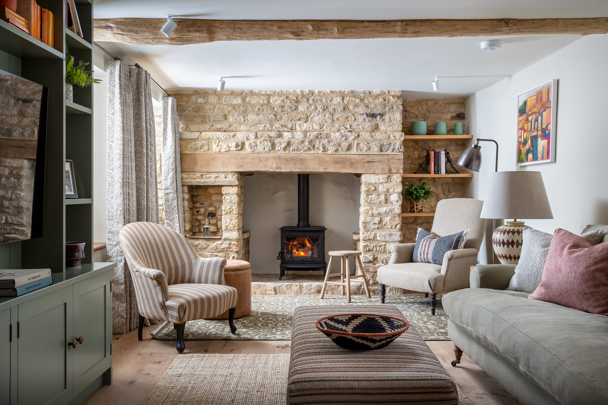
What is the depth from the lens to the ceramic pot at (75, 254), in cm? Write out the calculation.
Edges: (75, 241), (75, 267)
Actual size across the line of sight ~ 13.7 cm
Apparent size = 267 - 241 = 26 px
Focal length ~ 430 px
Distance = focal length * actual size / apparent size = 430 * 13.7 / 26 = 226.6 cm
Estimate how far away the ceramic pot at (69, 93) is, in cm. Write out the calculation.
Edges: (69, 83), (69, 101)
Actual size across the line of sight ~ 9.4 cm
Apparent size = 101 - 83 = 18 px
Distance = focal length * actual size / apparent size = 430 * 9.4 / 18 = 224.6 cm
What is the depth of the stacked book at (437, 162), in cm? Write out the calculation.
Edges: (437, 151), (437, 174)
Actual size across the line of sight ~ 26.6 cm
Apparent size = 174 - 151 = 23 px
Distance = focal length * actual size / apparent size = 430 * 26.6 / 23 = 497.3 cm
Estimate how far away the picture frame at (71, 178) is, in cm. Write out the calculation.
Edges: (66, 160), (72, 198)
Actual size across the line of sight ~ 21.5 cm
Apparent size = sqrt((72 - 66)**2 + (198 - 160)**2) = 38 px
Distance = focal length * actual size / apparent size = 430 * 21.5 / 38 = 243.3 cm
